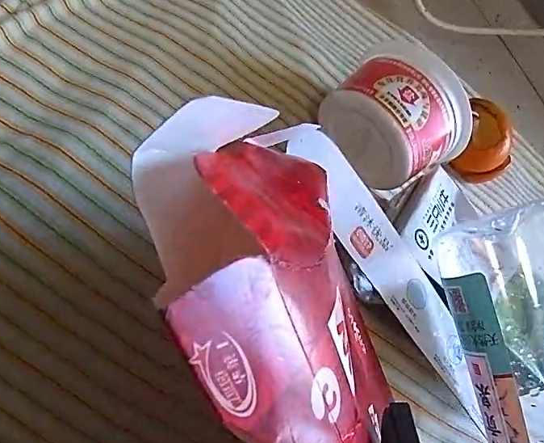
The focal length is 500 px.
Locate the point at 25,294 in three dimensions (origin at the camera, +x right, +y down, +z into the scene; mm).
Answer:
(-87, 23, 160)

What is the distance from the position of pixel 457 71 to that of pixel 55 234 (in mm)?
368

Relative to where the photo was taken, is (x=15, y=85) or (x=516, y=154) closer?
(x=15, y=85)

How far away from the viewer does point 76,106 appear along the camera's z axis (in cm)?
20.2

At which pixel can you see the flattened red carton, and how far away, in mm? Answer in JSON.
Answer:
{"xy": [289, 363], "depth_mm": 80}

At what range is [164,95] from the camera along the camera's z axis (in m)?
0.225

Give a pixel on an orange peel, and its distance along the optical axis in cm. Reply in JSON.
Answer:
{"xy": [487, 149], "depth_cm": 28.2}

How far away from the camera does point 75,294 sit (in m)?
0.168

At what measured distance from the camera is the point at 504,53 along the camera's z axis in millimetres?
498

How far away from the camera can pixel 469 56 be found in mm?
442

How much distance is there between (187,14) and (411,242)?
0.170 meters

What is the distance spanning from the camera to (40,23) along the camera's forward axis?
0.694ft

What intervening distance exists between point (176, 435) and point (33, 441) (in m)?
0.051

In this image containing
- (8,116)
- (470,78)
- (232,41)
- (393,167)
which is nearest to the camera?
(8,116)

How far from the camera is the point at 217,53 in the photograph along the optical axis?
249 mm

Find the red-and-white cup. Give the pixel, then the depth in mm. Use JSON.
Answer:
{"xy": [402, 112], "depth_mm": 212}

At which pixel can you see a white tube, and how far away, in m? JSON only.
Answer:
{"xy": [386, 258], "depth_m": 0.193}

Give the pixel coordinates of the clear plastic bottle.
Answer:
[531,298]

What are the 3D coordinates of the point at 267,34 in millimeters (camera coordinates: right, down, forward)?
(-5, -108, 276)

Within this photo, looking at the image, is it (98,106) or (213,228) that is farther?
(98,106)

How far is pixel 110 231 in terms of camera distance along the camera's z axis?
0.184 metres

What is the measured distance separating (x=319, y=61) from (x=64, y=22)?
0.144 m
